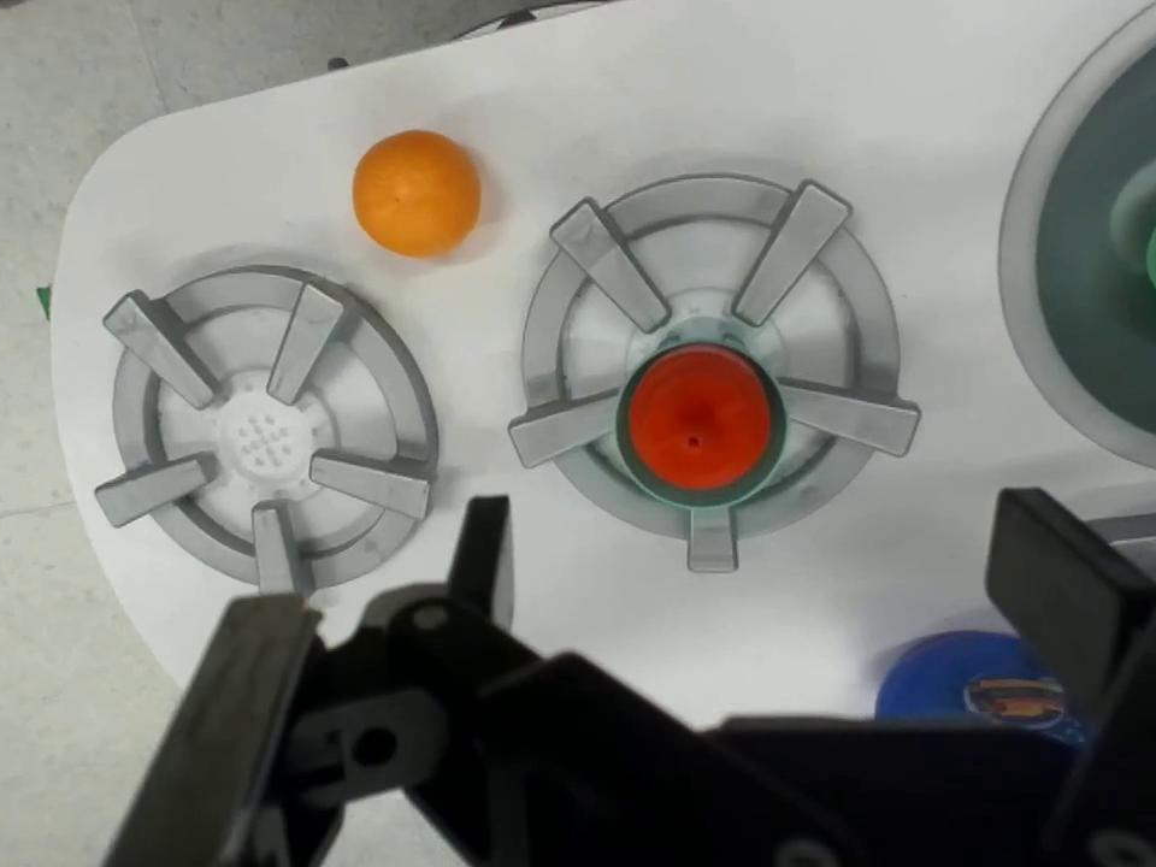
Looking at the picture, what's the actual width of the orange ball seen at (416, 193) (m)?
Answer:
0.042 meters.
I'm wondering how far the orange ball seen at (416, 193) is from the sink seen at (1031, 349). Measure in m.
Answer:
0.210 meters.
